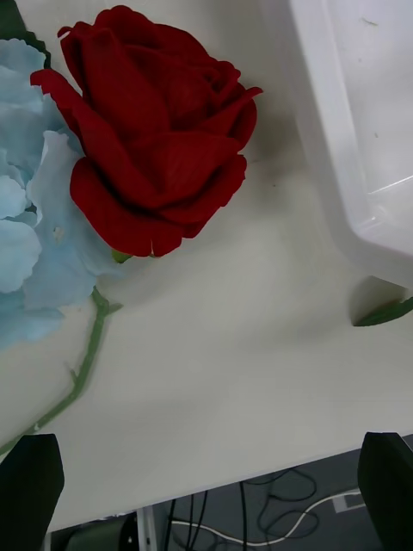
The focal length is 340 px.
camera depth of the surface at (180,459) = 27.0 centimetres
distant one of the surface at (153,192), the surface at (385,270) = The surface at (385,270)
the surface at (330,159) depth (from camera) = 13.8 centimetres
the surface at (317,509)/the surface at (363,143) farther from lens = The surface at (317,509)
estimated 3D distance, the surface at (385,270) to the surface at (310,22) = 10.0 centimetres
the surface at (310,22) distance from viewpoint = 11.5 centimetres
